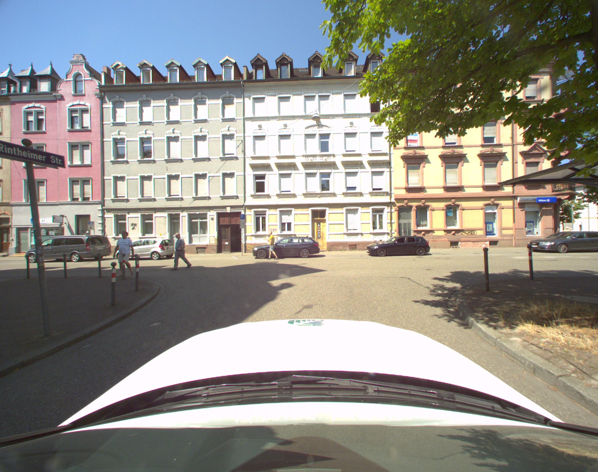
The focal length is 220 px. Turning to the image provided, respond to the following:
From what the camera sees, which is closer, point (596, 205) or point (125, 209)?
point (596, 205)

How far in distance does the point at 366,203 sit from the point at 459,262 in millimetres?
10441

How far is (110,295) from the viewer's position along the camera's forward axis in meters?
6.04

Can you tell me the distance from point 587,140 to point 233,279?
8.48m

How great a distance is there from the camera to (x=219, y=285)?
7141 mm

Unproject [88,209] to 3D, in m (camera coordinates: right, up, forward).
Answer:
(-20.26, 2.36, 21.06)

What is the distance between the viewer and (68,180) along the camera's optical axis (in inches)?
829

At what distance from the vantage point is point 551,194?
19.3 metres

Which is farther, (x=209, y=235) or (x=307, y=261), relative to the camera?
(x=209, y=235)

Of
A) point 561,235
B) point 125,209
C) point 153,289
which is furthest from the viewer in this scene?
point 125,209

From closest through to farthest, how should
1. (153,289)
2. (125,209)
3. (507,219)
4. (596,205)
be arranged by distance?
(596,205), (153,289), (507,219), (125,209)

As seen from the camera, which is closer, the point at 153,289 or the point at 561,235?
the point at 153,289

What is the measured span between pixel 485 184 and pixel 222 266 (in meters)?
22.5

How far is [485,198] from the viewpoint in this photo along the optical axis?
19773 mm

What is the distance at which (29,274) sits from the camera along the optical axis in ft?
36.8

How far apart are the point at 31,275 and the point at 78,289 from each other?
7.63m

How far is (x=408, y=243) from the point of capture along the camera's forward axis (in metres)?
15.4

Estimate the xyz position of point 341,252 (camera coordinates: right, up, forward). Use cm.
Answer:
(324, -145, 1891)

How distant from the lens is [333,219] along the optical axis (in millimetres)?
20303

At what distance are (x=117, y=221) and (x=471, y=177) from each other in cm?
3285

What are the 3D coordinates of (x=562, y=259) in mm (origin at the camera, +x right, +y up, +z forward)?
(12766, -1204, 11011)

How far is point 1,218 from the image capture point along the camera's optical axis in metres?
21.5

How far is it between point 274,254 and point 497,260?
40.0 feet
